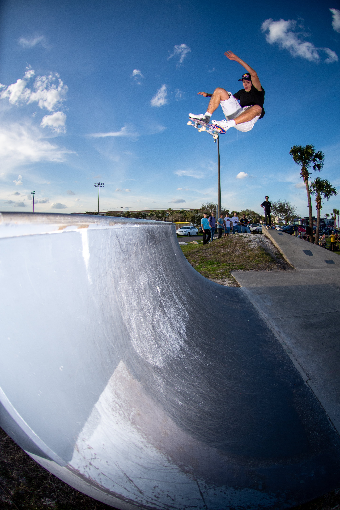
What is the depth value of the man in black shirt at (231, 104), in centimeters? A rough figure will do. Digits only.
442

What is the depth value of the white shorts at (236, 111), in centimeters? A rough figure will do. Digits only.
447

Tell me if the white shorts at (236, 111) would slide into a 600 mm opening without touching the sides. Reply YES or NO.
YES

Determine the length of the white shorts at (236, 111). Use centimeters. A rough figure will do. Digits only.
59

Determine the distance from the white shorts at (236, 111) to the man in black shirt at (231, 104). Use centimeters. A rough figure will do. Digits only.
14

